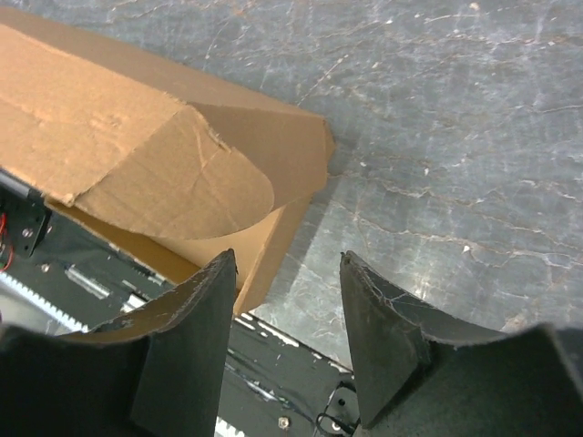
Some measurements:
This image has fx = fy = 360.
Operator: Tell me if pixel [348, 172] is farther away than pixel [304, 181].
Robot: yep
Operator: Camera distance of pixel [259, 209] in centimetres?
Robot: about 14.5 centimeters
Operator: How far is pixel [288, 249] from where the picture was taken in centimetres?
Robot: about 36.7 centimeters
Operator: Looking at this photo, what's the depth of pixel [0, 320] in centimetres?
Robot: about 42.9 centimeters
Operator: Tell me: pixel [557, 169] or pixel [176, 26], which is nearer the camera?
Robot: pixel [557, 169]
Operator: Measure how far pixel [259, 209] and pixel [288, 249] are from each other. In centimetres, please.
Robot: about 22.5 centimeters
